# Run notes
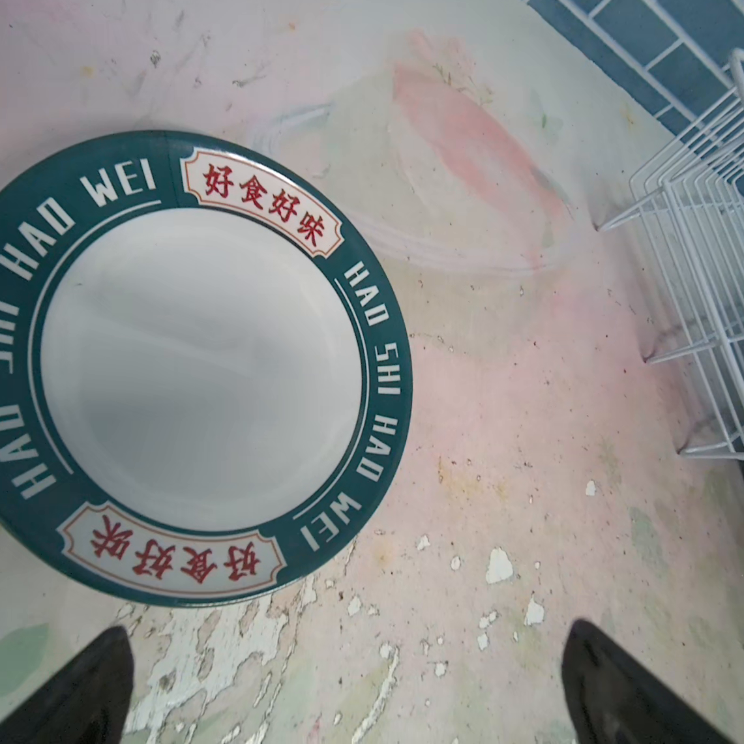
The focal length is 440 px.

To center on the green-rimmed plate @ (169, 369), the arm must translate left.
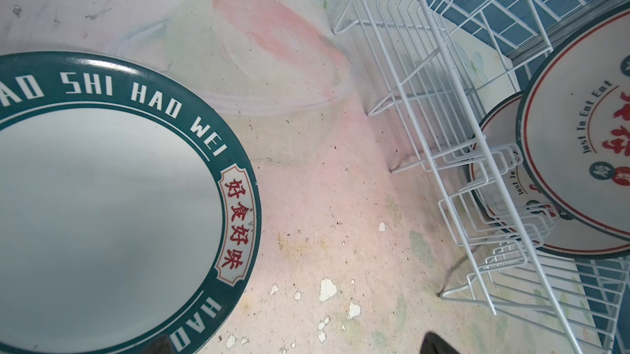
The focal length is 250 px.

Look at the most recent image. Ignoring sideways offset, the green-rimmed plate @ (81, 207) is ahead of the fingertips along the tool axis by 2.9 inches.
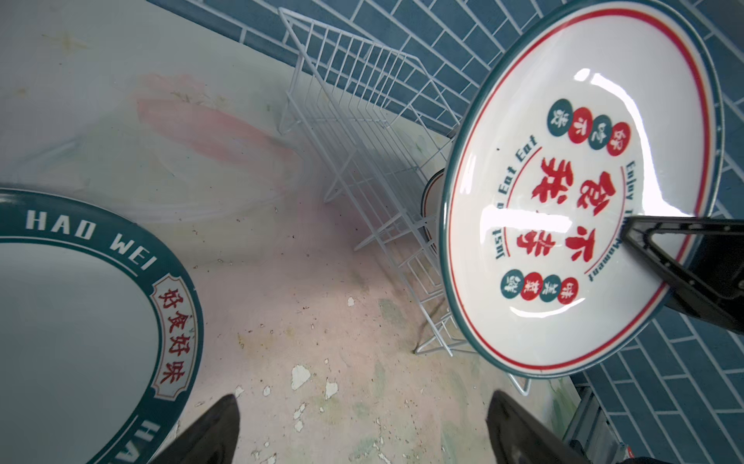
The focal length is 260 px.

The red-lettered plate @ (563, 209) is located 6.2 inches from the end effector's fingertips.
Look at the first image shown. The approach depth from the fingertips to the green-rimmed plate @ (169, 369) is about 4.4 inches.
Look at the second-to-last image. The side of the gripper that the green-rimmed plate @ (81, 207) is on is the left.
